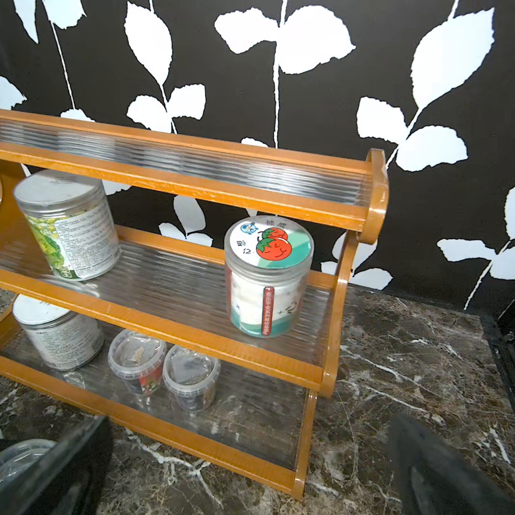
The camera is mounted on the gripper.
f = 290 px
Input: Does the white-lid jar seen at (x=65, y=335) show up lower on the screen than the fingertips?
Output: No.
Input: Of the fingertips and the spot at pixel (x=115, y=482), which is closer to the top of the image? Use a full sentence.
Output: The fingertips are closer to the top edge than the spot at pixel (x=115, y=482).
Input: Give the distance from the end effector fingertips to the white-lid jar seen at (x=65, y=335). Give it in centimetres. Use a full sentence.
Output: The white-lid jar seen at (x=65, y=335) sits 36.5 centimetres from the gripper's fingertips.
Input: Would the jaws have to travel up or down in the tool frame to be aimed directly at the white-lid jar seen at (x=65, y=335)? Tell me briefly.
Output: Move down.
